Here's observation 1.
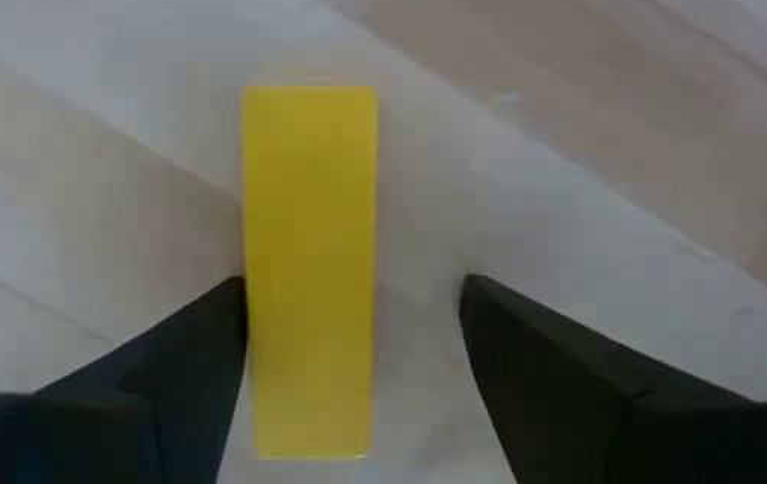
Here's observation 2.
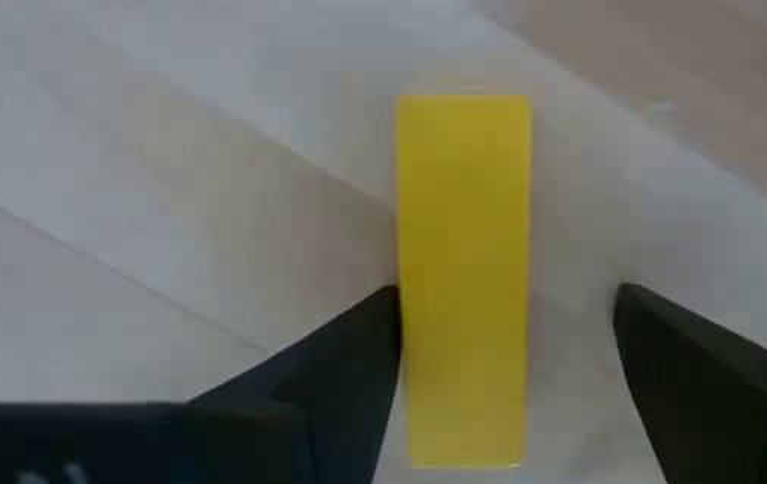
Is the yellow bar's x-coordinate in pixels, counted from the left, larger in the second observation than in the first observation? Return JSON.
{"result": "yes"}

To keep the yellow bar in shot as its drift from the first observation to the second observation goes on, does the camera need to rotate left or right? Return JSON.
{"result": "right"}

